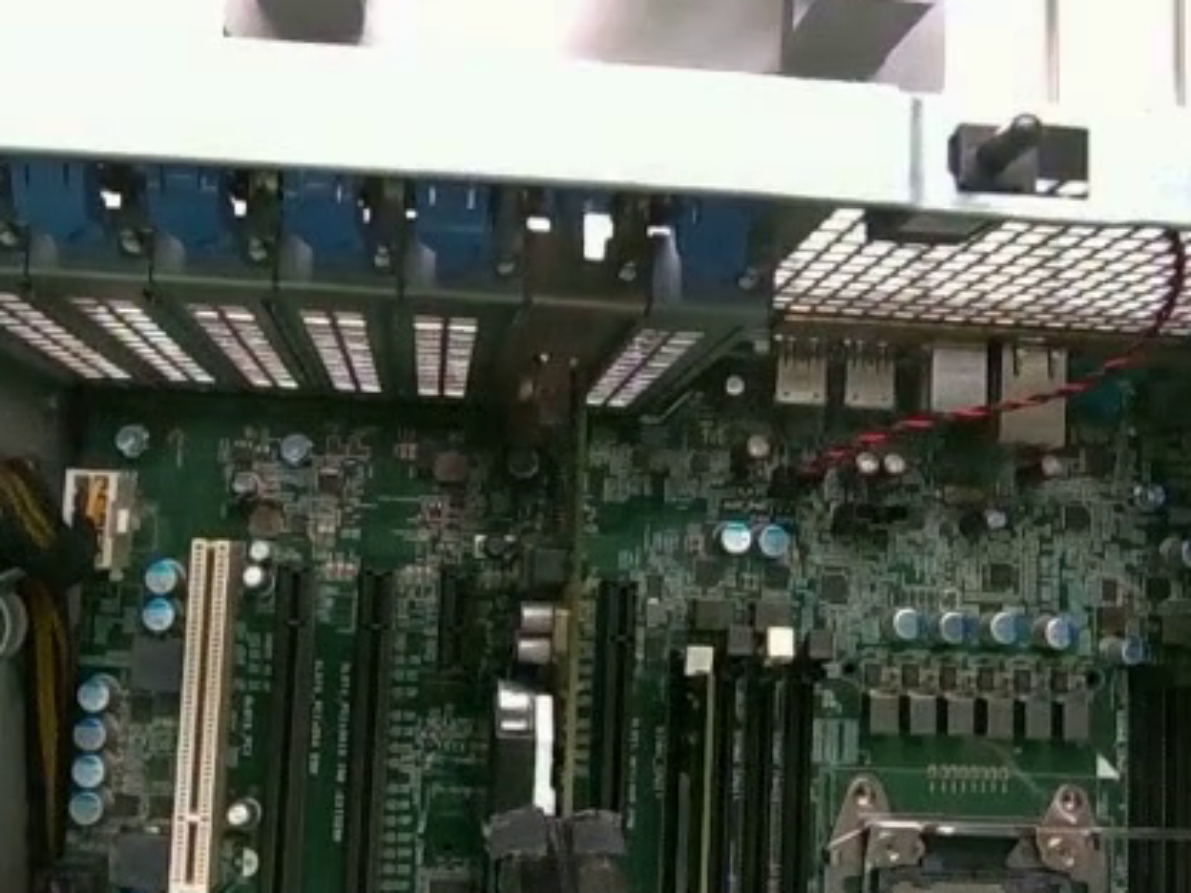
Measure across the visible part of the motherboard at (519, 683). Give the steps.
True size ≈ 28.8 cm
Edge pixels: (81, 671), (1186, 703)
Size in pixels = √((1186 − 81)² + (703 − 671)²) = 1105 px
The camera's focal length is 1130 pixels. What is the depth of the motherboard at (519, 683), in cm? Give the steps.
Depth = focal length × true size / size in pixels = 1130 × 28.8 / 1105 = 29.5 cm
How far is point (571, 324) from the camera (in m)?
0.202
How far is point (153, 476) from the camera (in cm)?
29.0
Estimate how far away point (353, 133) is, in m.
0.146
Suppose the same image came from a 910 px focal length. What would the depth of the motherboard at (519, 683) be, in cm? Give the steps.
Depth = focal length × true size / size in pixels = 910 × 28.8 / 1105 = 23.7 cm
